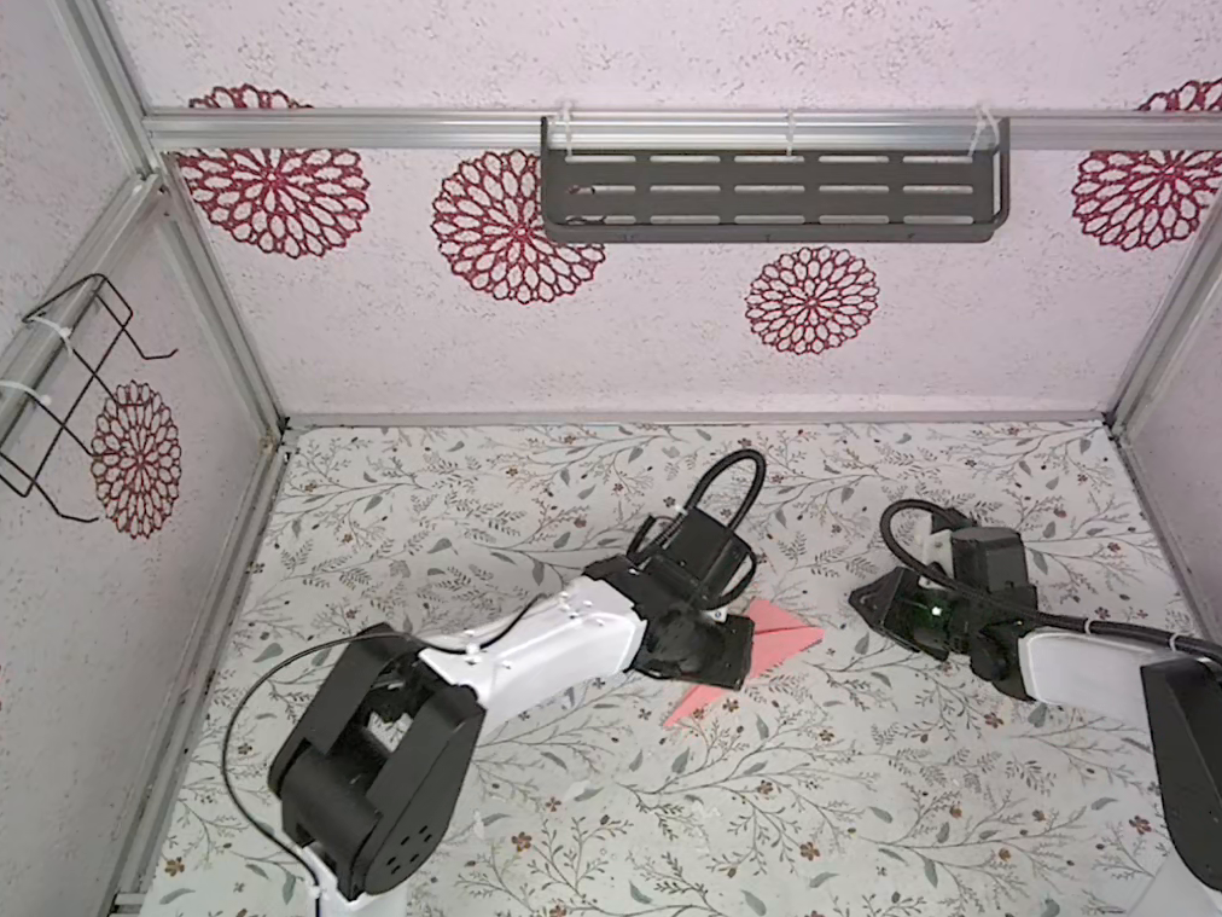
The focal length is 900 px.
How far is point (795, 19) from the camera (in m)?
0.882
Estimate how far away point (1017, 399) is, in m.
1.280
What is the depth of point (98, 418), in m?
0.911
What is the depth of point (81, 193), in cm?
87.8
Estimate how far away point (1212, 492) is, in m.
1.110
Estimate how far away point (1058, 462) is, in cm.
119.5
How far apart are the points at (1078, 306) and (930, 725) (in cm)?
58.6
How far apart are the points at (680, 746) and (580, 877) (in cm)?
16.5
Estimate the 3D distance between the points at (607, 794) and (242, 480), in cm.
69.8
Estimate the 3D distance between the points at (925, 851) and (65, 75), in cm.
111.3
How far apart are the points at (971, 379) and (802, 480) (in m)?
0.290
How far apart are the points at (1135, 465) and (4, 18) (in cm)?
137.4
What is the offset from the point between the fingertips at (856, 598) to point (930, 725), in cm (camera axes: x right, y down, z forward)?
7.1, 13.1, -3.3
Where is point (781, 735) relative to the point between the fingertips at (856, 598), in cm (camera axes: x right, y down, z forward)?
-8.8, 13.9, -4.2
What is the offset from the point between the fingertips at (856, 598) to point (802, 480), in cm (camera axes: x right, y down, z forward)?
-2.9, -13.5, 19.2
